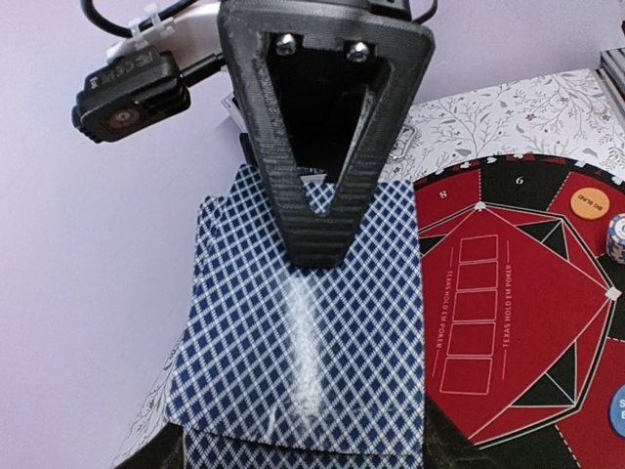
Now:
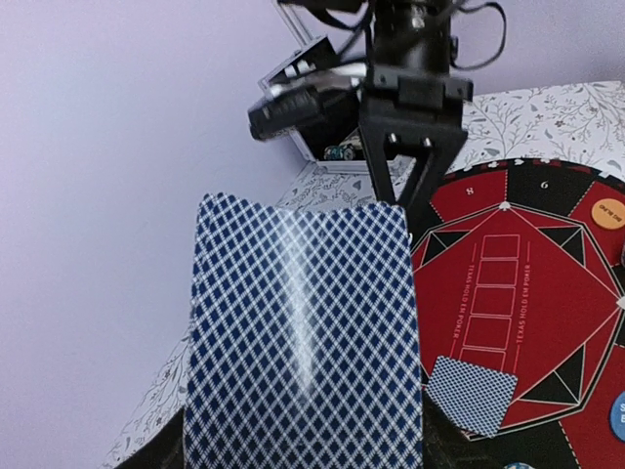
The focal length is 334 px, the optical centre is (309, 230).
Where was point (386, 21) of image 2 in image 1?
moved
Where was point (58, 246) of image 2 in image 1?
[30, 281]
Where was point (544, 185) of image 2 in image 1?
[519, 180]
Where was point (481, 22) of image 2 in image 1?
[444, 23]
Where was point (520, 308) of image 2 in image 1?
[504, 310]
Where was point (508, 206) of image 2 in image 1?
[483, 206]
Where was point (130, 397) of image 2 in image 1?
[116, 430]
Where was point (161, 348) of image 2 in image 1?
[143, 378]
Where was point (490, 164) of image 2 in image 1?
[462, 165]
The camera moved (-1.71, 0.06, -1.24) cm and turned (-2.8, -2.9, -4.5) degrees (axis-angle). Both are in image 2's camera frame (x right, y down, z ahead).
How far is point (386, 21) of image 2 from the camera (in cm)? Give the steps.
Match in image 1: it moved, so can't triangulate
Estimated depth ≈ 18.8 cm
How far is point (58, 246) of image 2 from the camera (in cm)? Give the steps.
Match in image 1: (30, 281)
Lens distortion: too large to triangulate
Estimated depth ≈ 41.5 cm
